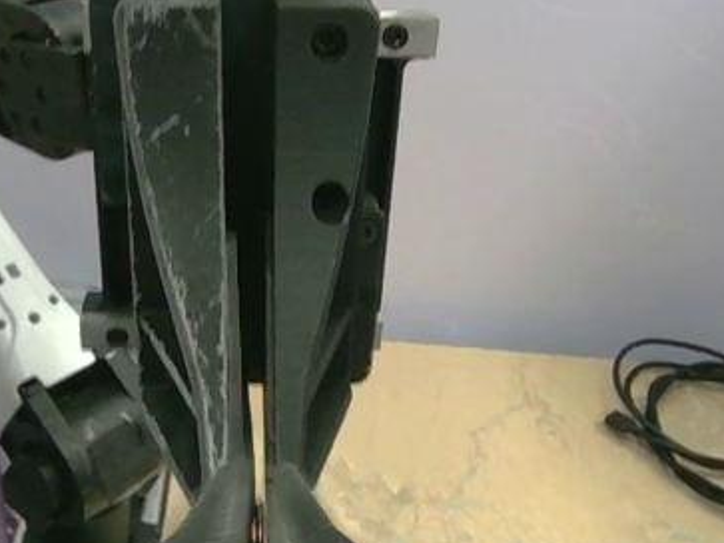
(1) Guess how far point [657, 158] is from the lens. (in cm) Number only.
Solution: 73.2
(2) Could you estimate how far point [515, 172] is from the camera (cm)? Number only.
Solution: 72.5
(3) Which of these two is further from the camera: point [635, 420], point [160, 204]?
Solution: point [635, 420]
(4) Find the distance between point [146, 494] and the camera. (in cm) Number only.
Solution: 53.6
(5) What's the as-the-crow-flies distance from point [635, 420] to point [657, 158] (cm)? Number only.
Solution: 21.1
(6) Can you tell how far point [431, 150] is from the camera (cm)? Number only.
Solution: 70.8
